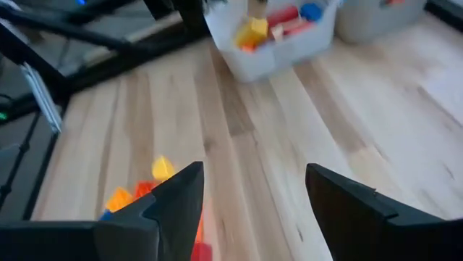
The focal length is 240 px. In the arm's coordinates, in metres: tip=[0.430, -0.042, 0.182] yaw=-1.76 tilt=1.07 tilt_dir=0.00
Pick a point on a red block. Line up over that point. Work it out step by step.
Red block: at (200, 249)
Going straight down, the gripper lands at: (299, 254)
Error right in the picture ≈ -0.102 m
Error up in the picture ≈ 0.005 m
Picture right, in the arm's axes = (cos(yaw), sin(yaw)) = (cos(-1.76), sin(-1.76)) = (-0.188, -0.982)
Picture up, in the arm's axes = (-sin(yaw), cos(yaw)) = (0.982, -0.188)
Move = error right × picture right + error up × picture up = -0.102 × (-0.188, -0.982) + 0.005 × (0.982, -0.188) = (0.024, 0.099) m
Target = tip + move = (0.430, -0.042) + (0.024, 0.099) = (0.454, 0.057) m
Length of the move = √(0.024² + 0.099²) = 0.102 m
Lined up already (within 0.02 m)? 0.102 ≥ 0.02, so no
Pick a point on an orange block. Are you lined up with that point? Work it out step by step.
Orange block: at (121, 199)
Going straight down, the gripper lands at: (299, 254)
Error right in the picture ≈ -0.229 m
Error up in the picture ≈ 0.076 m
Picture right, in the arm's axes = (cos(yaw), sin(yaw)) = (cos(-1.76), sin(-1.76)) = (-0.188, -0.982)
Picture up, in the arm's axes = (-sin(yaw), cos(yaw)) = (0.982, -0.188)
Move = error right × picture right + error up × picture up = -0.229 × (-0.188, -0.982) + 0.076 × (0.982, -0.188) = (0.118, 0.211) m
Target = tip + move = (0.430, -0.042) + (0.118, 0.211) = (0.548, 0.169) m
Length of the move = √(0.118² + 0.211²) = 0.242 m
Lined up (within 0.02 m)? 0.242 ≥ 0.02, so no
